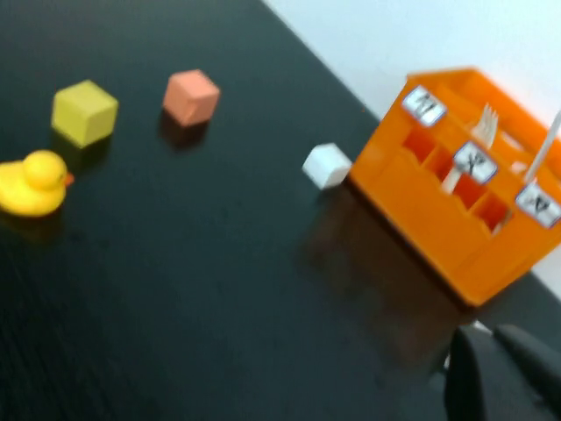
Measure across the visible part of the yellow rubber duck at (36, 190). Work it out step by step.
Physical span: about 4.6 cm
Edges: (36, 152), (36, 216)
Span in pixels = 216 - 152 = 64 px
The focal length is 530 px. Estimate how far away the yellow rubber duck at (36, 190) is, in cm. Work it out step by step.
Depth = focal length * physical span / span in pixels = 530 * 4.6 / 64 = 38.1 cm
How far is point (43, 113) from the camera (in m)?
0.46
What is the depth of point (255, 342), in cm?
39.7
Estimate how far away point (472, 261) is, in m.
0.51
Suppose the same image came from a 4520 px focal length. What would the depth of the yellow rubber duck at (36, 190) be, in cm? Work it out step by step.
Depth = focal length * physical span / span in pixels = 4520 * 4.6 / 64 = 324.9 cm
